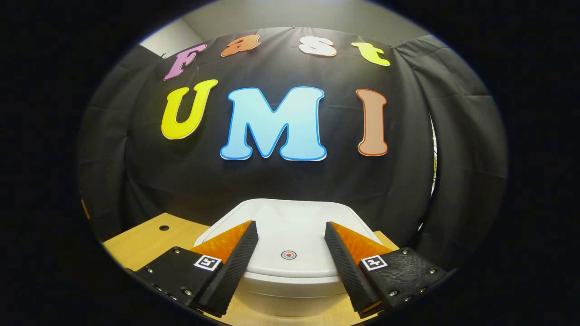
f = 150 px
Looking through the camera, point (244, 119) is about 43.4 centimetres away.
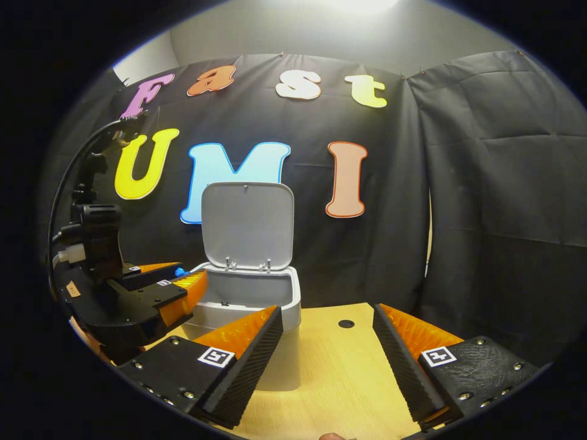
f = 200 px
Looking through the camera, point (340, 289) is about 68.6 centimetres away.
